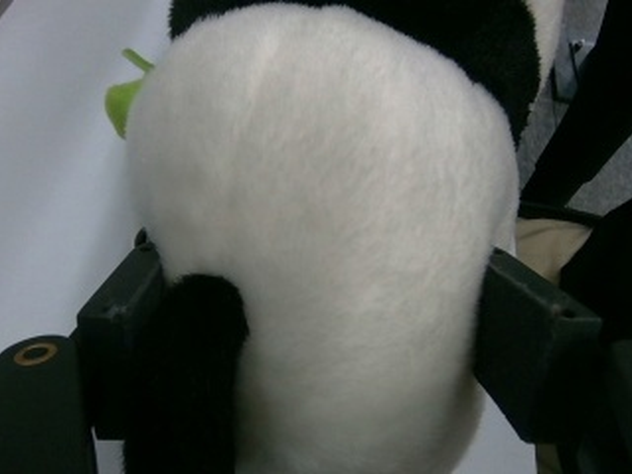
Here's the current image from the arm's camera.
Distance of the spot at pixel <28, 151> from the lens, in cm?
21
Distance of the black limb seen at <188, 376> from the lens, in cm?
6
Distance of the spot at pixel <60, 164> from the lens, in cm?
21
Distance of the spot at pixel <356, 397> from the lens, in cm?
7
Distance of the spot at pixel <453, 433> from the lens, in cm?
9
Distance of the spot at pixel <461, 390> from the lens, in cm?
8
